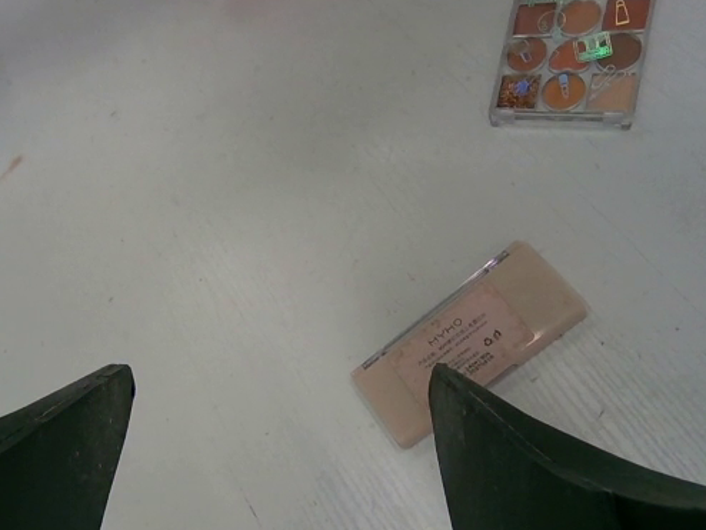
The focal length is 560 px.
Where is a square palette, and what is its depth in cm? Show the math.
Pixel: (575, 49)
Edge pixels: (503, 51), (644, 54)
Apparent size = sqrt((644 - 503)**2 + (54 - 51)**2) = 141 px
True size ~ 6.5 cm
Distance from the camera = focal length * true size / apparent size = 560 * 6.5 / 141 = 25.8 cm
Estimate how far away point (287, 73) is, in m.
0.35
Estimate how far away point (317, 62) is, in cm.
34.6
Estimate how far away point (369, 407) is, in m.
0.29
